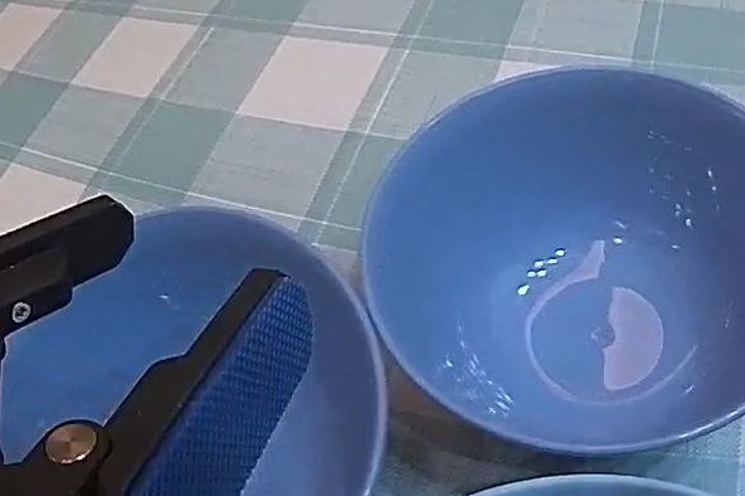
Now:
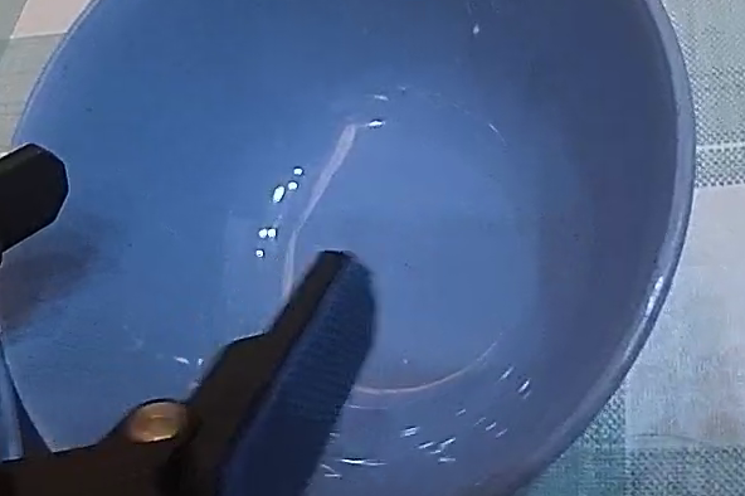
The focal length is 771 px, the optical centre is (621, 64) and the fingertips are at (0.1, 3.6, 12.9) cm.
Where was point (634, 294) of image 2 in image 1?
out of view
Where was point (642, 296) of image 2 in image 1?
out of view
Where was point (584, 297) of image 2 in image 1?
[728, 362]
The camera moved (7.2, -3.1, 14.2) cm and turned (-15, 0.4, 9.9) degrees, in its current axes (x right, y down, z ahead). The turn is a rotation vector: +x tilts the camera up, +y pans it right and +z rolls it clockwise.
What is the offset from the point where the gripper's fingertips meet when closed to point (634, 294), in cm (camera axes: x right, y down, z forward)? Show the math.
In image 1: out of view, so can't triangulate
Depth ~ 14.9 cm
Right of the camera ~ 0.2 cm
Down from the camera ~ 4.6 cm
From the fingertips = (right, down, depth) - fingertips = (0.2, 4.6, 14.9) - (0.1, 3.6, 12.9) = (0.1, 1.0, 2.0) cm
If I closed now, would that point be between the fingertips? no
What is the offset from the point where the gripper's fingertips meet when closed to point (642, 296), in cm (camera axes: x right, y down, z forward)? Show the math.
In image 1: out of view, so can't triangulate
Depth ~ 14.2 cm
Right of the camera = (x - centre x) * depth / focal length = (642 - 621) * 14.2 / 771 = 0.4 cm
Down from the camera = (y - centre y) * depth / focal length = (296 - 64) * 14.2 / 771 = 4.3 cm
From the fingertips = (right, down, depth) - fingertips = (0.4, 4.3, 14.2) - (0.1, 3.6, 12.9) = (0.3, 0.7, 1.3) cm
If I closed now, would that point be between the fingertips? maybe
